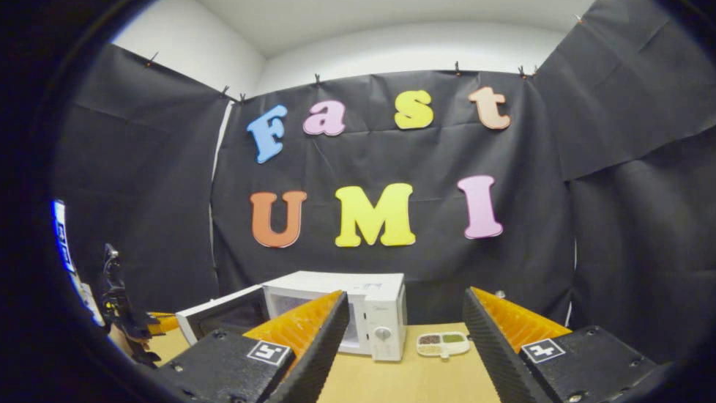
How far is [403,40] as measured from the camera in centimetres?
128.6

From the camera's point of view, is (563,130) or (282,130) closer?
(563,130)

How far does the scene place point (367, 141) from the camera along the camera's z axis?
107.0 cm

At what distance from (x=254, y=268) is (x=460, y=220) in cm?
97.5

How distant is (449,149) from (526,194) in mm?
411

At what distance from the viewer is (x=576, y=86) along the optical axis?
1.718ft

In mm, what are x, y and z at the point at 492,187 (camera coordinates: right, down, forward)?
(553, -64, 855)

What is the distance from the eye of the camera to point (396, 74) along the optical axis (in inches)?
43.05

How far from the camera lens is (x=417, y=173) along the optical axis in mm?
985

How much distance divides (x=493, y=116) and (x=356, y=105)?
2.257 ft

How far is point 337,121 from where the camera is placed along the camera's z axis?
111.0 centimetres

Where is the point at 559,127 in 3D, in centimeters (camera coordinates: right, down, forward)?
(89.0, -39.3, 71.2)

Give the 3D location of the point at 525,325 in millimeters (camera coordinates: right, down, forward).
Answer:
(77, 70, 76)

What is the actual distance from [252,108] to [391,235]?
112.5 centimetres

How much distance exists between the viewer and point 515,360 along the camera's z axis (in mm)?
54

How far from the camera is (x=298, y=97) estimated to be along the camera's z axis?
1179 mm

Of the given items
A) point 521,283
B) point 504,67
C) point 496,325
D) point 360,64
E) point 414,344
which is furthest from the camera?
point 360,64

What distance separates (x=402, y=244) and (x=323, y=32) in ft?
7.024

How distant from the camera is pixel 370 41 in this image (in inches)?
53.95

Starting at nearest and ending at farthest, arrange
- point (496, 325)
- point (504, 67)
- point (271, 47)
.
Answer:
point (496, 325) → point (504, 67) → point (271, 47)

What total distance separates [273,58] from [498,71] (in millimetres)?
1886

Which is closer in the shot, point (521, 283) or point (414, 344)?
point (414, 344)

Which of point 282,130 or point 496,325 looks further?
point 282,130
